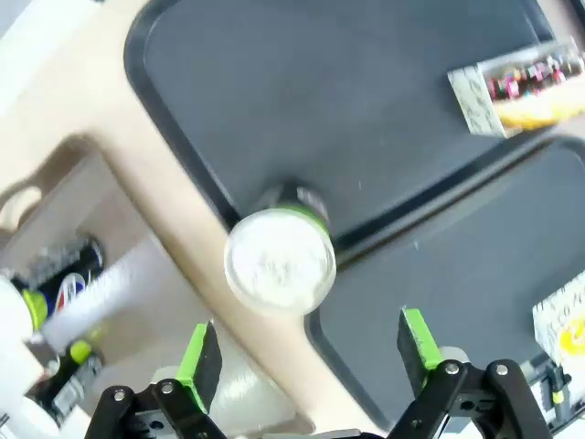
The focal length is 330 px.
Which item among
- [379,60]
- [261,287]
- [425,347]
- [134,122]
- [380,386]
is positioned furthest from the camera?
[380,386]

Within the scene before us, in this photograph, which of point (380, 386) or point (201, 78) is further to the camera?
point (380, 386)

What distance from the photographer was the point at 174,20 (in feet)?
0.713

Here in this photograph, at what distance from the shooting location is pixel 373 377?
314 millimetres

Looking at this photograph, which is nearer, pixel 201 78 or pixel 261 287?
pixel 261 287

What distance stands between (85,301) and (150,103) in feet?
0.711

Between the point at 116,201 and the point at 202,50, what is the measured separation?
148mm

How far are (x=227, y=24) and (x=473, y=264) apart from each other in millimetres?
293

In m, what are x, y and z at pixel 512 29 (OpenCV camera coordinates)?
(0.189, -0.167, 0.205)

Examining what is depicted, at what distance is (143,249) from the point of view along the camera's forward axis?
0.910 ft

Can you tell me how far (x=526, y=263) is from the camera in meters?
0.272

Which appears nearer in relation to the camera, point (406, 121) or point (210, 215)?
point (406, 121)

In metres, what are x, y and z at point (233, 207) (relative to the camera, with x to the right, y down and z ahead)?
(-0.047, -0.013, 0.263)

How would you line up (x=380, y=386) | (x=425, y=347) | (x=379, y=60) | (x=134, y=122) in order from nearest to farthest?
(x=425, y=347) → (x=379, y=60) → (x=134, y=122) → (x=380, y=386)

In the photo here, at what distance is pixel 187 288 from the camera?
11.31 inches

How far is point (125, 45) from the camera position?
21.9 cm

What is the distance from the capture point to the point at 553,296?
28.1cm

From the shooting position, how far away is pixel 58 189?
263mm

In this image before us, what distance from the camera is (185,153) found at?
24.8 cm

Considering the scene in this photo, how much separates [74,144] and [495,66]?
330mm

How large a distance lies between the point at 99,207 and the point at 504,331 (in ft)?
1.405

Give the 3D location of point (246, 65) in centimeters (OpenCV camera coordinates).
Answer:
(-3.5, -11.9, 22.9)

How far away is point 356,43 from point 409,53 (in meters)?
0.042
